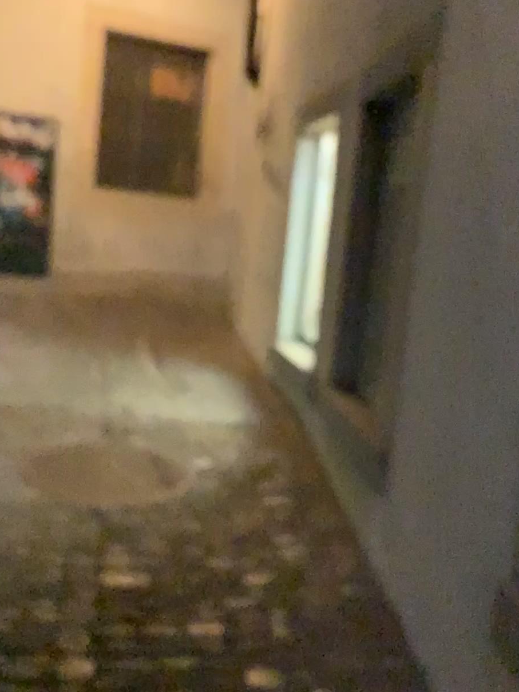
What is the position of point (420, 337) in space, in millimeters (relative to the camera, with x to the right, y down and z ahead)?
(457, -23, 2699)

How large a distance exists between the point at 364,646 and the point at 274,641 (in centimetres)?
24

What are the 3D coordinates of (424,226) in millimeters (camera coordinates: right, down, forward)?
(474, -344, 2732)

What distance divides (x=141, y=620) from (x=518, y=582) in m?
1.14

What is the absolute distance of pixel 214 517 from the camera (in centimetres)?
335

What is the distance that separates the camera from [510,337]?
1.97 m

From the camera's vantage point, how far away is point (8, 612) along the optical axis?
98.5 inches

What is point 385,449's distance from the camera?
2988mm

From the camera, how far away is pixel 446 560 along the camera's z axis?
2264 mm

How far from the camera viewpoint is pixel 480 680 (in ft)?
6.46

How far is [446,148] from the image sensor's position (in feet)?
8.43

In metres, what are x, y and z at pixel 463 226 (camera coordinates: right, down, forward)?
(0.50, -0.30, 2.36)

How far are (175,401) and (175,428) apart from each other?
431mm

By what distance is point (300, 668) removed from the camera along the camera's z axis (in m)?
2.38

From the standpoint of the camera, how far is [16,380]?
15.9ft
